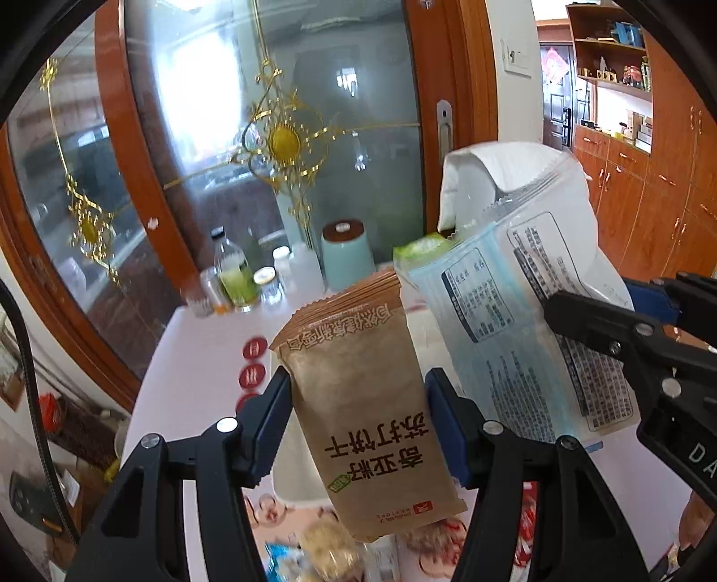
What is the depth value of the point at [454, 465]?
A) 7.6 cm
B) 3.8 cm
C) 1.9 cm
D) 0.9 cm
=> A
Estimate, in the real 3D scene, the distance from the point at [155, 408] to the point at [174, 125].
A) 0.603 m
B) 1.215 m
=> A
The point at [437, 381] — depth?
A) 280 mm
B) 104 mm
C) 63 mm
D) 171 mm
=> B
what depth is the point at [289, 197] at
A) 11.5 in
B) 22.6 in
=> B
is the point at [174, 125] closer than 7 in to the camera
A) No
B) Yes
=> A
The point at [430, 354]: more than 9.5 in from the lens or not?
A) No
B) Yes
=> B
